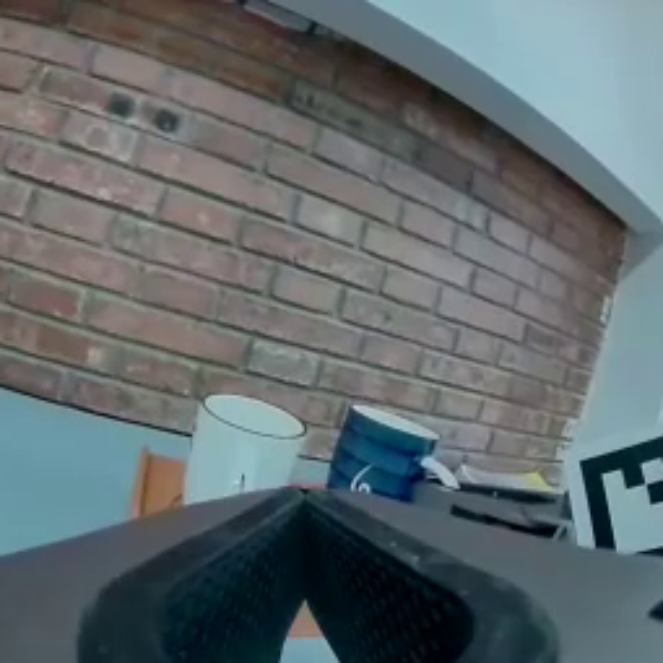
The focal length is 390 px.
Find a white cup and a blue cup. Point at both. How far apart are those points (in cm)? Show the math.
White cup: pixel (248, 443), depth ≈ 22.6 cm
Blue cup: pixel (380, 456), depth ≈ 25.3 cm
Offset across the image ≈ 8.8 cm
Depth offset = 25.3 − 22.6 = 2.7 cm
Straight-line distance = √(offset across the image² + depth offset²) = √(8.8² + 2.7²) = 9.2 cm
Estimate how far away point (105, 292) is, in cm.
51.7
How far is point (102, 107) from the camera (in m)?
0.494
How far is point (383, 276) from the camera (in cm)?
63.2
